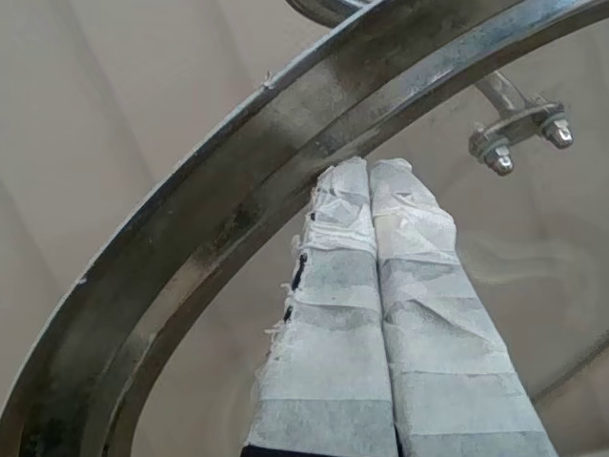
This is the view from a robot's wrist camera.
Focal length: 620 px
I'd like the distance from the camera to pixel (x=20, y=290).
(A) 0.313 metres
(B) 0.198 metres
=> A
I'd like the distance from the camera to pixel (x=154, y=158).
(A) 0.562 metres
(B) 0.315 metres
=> B
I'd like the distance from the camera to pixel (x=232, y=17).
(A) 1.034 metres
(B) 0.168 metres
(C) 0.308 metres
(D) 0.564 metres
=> C
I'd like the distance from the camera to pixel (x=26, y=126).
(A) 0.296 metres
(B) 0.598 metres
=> A
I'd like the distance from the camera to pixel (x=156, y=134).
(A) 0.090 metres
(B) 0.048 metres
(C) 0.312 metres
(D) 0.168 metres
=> C
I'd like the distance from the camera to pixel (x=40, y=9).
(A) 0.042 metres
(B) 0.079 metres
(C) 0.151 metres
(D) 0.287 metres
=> D
